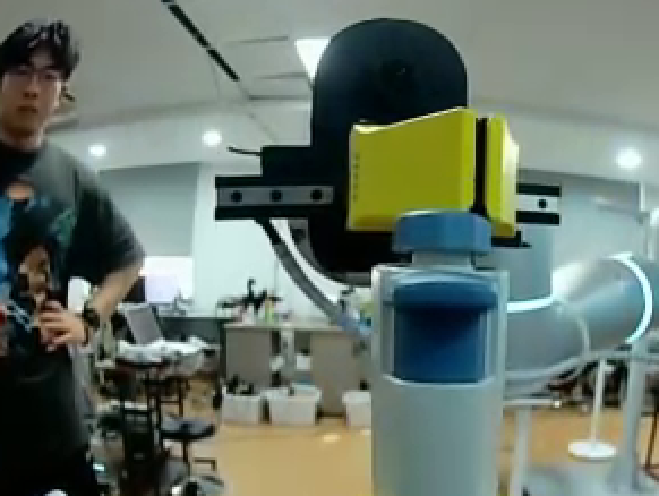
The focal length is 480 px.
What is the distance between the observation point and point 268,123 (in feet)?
14.029

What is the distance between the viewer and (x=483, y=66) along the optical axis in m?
3.036

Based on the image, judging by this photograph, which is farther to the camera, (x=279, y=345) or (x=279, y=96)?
(x=279, y=345)

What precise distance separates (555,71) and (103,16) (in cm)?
290.4

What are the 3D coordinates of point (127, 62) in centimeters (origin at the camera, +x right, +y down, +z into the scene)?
(-147.2, -134.0, 304.1)

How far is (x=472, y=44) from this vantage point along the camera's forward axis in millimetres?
2740

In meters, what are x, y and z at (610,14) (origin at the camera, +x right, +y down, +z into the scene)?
(1.390, -1.324, 2.037)

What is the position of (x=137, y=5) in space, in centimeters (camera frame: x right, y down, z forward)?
(-113.7, -138.0, 232.2)

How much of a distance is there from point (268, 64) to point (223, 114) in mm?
899

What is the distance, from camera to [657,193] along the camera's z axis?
16.338 ft

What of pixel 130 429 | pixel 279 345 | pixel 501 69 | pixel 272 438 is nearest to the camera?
pixel 130 429

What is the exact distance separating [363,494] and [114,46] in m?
3.156

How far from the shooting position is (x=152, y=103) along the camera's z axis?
391.0 centimetres

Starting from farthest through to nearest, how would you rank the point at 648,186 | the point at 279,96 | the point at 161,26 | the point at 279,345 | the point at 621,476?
the point at 648,186 > the point at 279,345 > the point at 279,96 > the point at 161,26 > the point at 621,476

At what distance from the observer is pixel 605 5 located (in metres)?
1.971

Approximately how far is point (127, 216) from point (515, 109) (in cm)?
469.1

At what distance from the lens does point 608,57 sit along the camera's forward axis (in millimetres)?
2518

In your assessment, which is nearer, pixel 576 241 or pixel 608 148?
pixel 608 148

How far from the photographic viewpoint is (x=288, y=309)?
5305 mm

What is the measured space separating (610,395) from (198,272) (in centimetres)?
472.1

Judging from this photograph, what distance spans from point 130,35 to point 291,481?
287.8 centimetres

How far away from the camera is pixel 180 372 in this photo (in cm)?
217.3

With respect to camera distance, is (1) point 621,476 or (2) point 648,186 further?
(2) point 648,186
